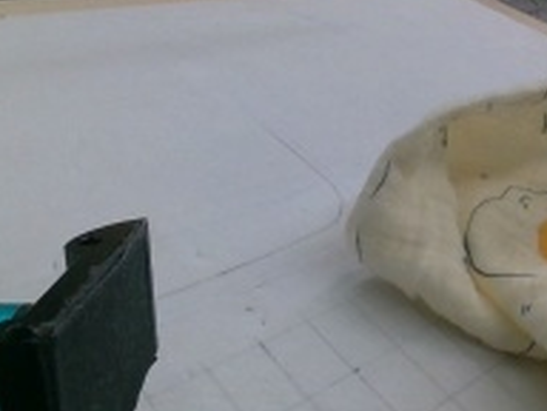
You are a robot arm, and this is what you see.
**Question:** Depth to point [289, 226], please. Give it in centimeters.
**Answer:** 24.6cm

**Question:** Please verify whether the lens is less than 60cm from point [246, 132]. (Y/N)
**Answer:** Y

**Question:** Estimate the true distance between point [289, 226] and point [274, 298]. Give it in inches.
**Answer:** 1.6in

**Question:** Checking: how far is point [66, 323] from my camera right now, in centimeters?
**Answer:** 7.2cm

